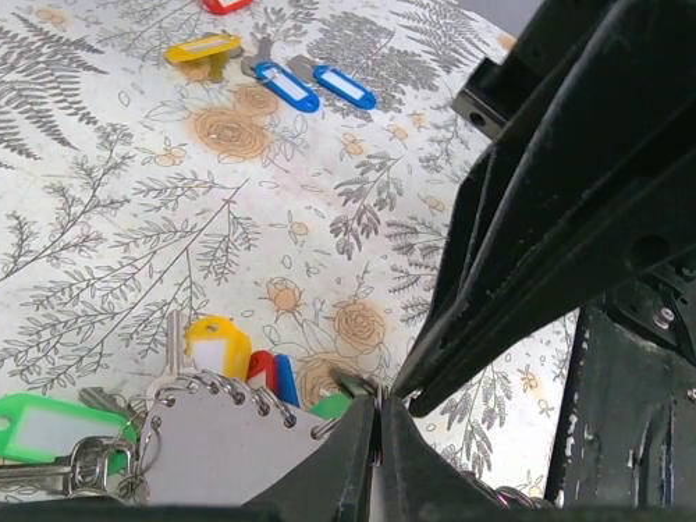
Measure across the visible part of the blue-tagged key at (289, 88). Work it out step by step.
True size: about 4.7 cm
Endpoints: (258, 64), (316, 109)
Apparent size = sqrt((316 - 258)^2 + (109 - 64)^2) = 73 px
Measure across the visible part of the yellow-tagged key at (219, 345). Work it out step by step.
True size: about 2.7 cm
Endpoints: (186, 337), (251, 353)
Apparent size = sqrt((251 - 186)^2 + (353 - 337)^2) = 67 px
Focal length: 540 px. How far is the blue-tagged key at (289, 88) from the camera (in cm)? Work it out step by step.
Distance = focal length * true size / apparent size = 540 * 4.7 / 73 = 34.8 cm
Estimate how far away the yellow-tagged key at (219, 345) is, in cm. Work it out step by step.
Distance = focal length * true size / apparent size = 540 * 2.7 / 67 = 21.8 cm
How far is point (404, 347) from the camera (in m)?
0.268
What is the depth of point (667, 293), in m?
0.366
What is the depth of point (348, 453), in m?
0.102
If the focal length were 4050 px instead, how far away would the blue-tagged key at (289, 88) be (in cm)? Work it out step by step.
Distance = focal length * true size / apparent size = 4050 * 4.7 / 73 = 260.8 cm
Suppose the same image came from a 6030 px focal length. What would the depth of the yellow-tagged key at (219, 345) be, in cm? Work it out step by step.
Distance = focal length * true size / apparent size = 6030 * 2.7 / 67 = 243.0 cm
